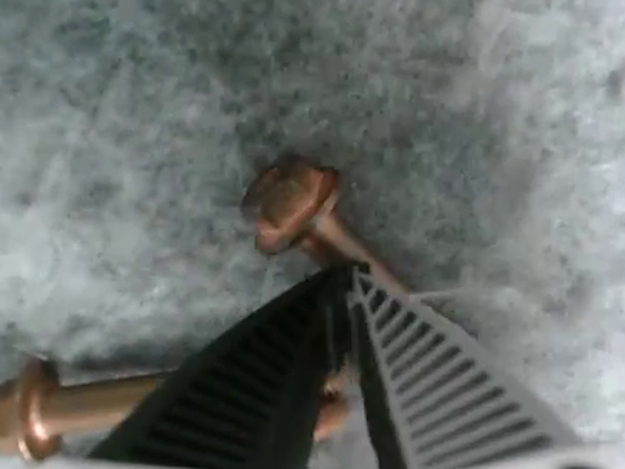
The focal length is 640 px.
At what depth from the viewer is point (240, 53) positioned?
0.378ft

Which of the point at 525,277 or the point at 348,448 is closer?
the point at 525,277

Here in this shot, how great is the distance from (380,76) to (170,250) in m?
0.055

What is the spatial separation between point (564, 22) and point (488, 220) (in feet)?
0.130

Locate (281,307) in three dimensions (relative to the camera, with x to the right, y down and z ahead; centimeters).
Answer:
(-0.5, 1.3, 11.6)

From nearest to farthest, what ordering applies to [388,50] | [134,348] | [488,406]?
[488,406] < [388,50] < [134,348]

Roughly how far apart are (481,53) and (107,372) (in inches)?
4.07

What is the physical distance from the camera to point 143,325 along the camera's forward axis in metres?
0.141

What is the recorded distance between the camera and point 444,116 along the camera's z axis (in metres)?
0.117

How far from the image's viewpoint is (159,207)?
0.424ft

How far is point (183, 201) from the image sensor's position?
12.8cm

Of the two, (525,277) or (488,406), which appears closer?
(488,406)

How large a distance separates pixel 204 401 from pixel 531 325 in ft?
0.242

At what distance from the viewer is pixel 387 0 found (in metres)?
0.110

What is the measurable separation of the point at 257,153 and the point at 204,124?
0.011 meters

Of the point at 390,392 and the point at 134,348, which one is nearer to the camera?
the point at 390,392

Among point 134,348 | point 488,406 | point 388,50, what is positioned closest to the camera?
point 488,406

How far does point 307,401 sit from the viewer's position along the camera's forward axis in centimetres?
10.7

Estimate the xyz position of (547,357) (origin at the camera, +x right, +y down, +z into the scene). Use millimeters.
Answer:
(51, 27, 138)

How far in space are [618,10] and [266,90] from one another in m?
0.064

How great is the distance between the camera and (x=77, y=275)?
0.449 ft

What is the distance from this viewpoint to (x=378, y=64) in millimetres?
114

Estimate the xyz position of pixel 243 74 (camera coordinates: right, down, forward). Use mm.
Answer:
(-13, -29, 117)
